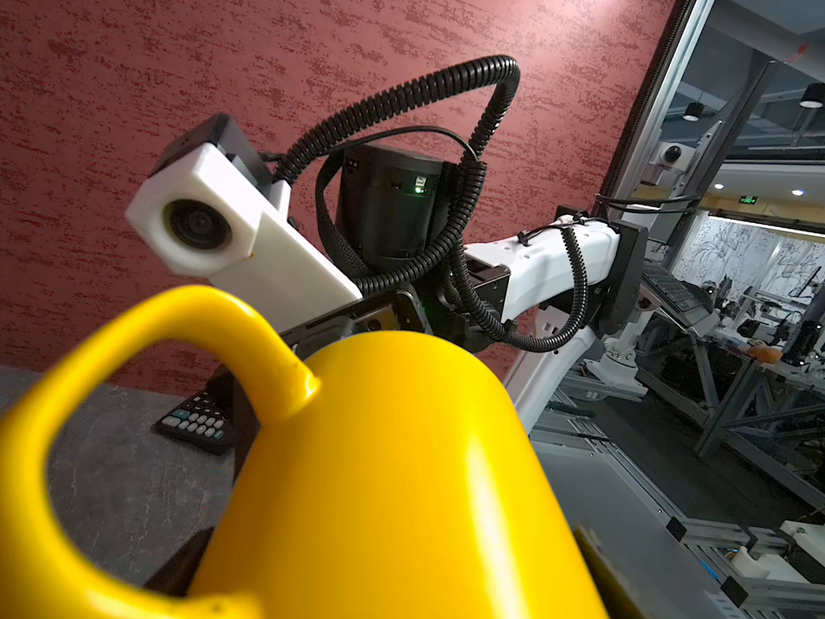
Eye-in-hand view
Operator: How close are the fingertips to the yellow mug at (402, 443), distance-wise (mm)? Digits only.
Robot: 36
